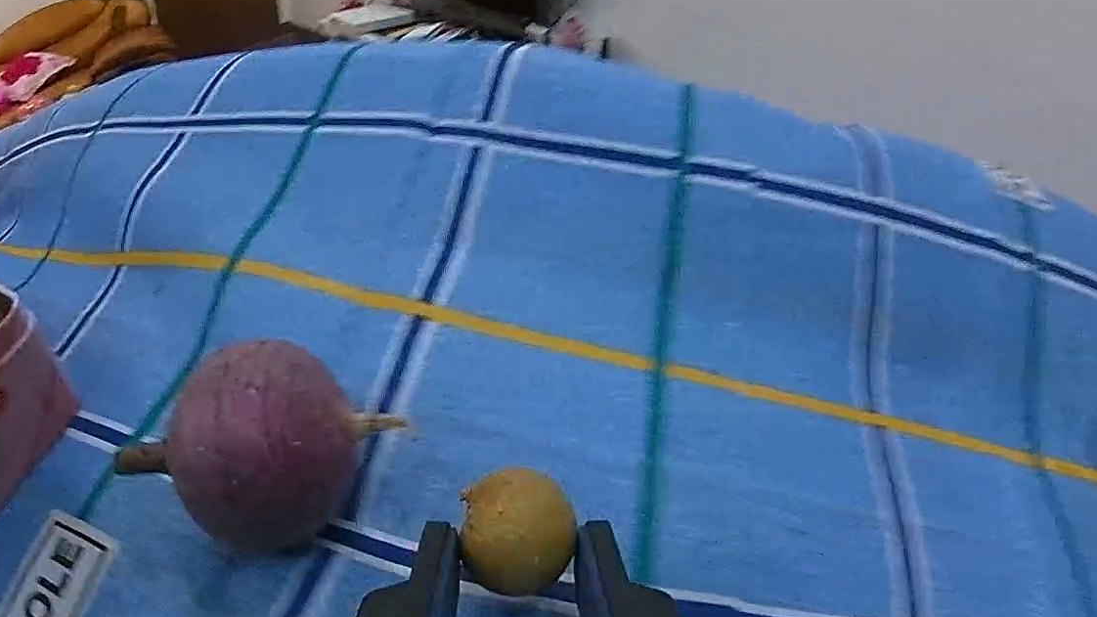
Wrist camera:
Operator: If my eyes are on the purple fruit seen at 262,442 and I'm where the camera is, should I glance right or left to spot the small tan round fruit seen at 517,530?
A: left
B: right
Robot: B: right
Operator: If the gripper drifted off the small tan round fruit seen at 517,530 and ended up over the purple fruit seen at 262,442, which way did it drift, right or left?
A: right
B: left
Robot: B: left
